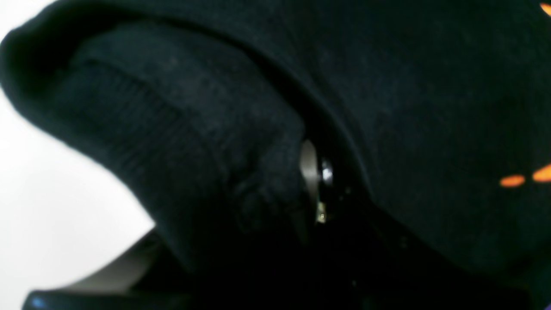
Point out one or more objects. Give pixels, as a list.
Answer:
- black cloth [207, 142]

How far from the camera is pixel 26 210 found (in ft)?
0.62

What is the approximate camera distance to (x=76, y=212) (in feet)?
0.57

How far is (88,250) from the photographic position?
0.18 m

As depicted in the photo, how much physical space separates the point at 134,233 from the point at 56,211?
0.07m

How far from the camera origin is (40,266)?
0.639 ft

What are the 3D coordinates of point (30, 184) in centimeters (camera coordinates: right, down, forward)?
(-19.9, 2.2, 18.2)

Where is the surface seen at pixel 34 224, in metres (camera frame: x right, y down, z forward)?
(-0.202, 0.055, 0.188)

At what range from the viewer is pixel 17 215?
0.632 ft

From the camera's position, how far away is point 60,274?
0.19 metres

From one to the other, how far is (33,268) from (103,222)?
10.5 cm

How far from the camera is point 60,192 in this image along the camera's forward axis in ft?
0.57

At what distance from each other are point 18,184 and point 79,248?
0.08 metres

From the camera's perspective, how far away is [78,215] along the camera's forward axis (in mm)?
173

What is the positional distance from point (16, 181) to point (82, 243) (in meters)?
0.08
